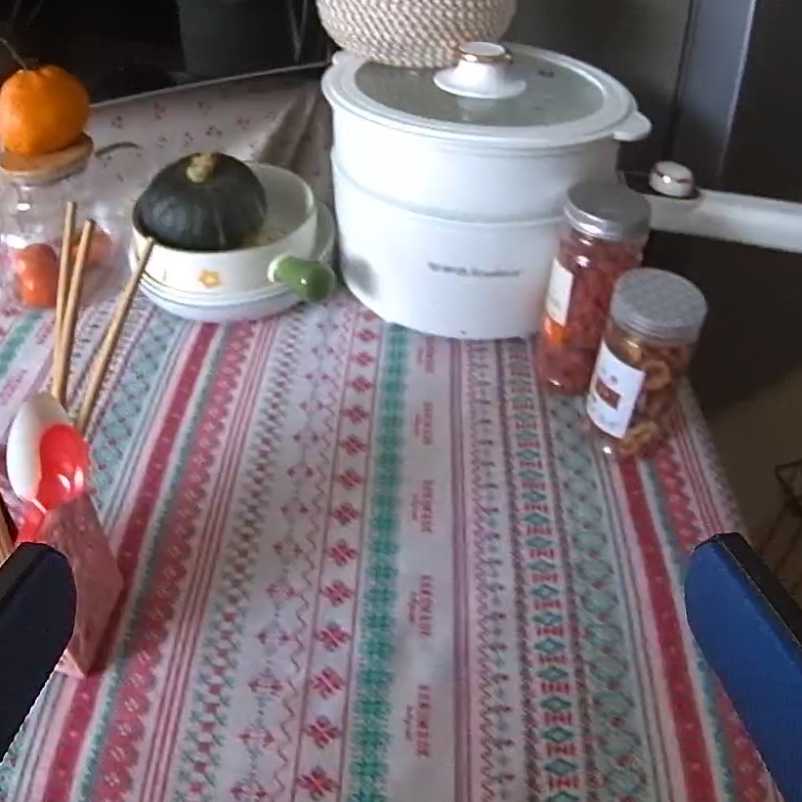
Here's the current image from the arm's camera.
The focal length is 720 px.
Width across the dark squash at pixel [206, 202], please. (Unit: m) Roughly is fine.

It measures about 0.11 m.

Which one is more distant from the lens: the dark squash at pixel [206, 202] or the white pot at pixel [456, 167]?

The dark squash, I'd say.

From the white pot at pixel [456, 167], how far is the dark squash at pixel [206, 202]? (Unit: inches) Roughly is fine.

Straight line: 8 in.

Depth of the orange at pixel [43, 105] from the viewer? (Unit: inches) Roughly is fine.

Roughly 20 in.

